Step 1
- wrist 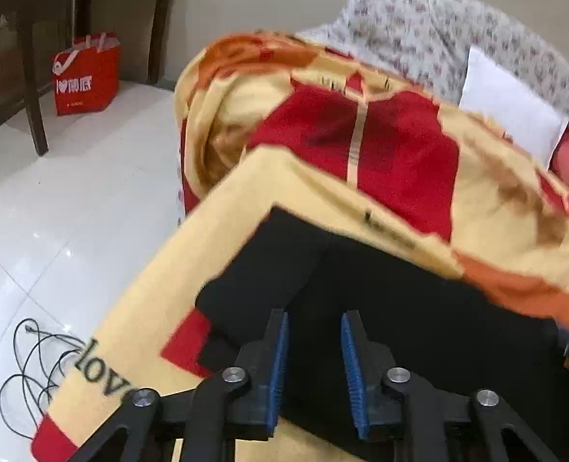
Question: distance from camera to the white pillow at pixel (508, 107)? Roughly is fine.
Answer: I'd estimate 0.61 meters.

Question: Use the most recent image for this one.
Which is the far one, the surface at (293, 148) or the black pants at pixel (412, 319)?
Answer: I'd go with the surface at (293, 148).

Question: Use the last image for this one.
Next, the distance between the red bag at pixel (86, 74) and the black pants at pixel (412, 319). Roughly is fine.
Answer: Close to 1.54 meters.

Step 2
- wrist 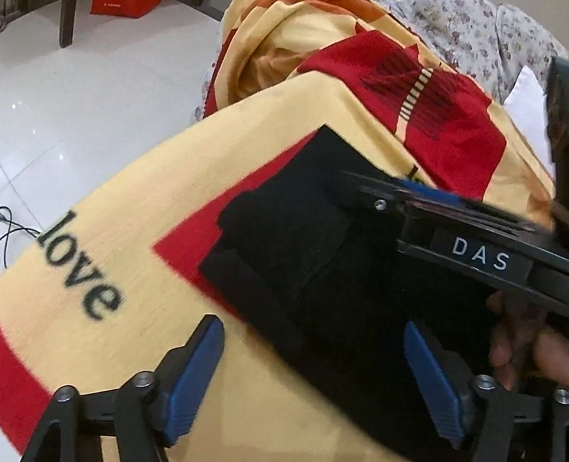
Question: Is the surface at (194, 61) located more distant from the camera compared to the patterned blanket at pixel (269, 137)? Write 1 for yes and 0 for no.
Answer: 1

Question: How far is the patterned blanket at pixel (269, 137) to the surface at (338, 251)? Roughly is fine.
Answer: I'd say 0.09 meters.

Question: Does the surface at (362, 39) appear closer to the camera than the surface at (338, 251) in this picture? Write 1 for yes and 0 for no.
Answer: 0

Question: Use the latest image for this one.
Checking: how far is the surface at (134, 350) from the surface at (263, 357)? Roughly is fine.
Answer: About 0.06 meters.

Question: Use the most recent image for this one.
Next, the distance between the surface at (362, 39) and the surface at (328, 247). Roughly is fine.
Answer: ~0.27 meters

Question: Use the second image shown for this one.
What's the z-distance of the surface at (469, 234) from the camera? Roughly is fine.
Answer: The camera is 0.09 meters from the surface at (469, 234).

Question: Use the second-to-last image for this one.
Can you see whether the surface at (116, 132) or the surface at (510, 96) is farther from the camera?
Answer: The surface at (116, 132) is the farther one.

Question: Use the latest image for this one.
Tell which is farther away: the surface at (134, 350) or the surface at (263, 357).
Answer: The surface at (263, 357), by depth.

